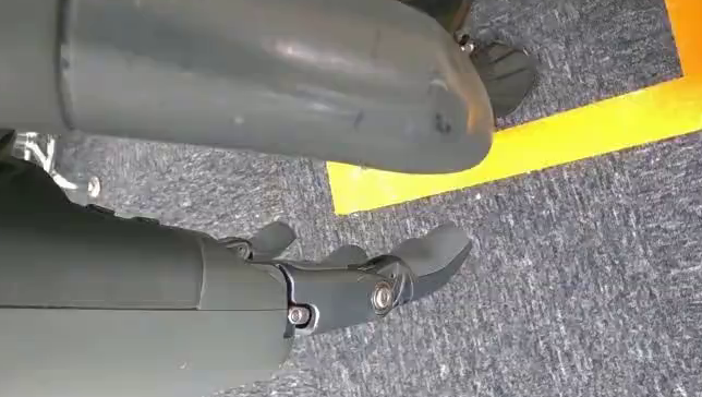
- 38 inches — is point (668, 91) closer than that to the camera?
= Yes.
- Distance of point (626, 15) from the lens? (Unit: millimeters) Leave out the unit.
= 565
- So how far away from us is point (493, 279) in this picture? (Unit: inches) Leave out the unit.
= 25.5
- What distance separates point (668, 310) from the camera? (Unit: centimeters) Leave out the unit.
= 54.6
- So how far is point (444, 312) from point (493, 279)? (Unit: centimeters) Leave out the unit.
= 8.7
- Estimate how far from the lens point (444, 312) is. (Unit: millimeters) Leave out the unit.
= 681
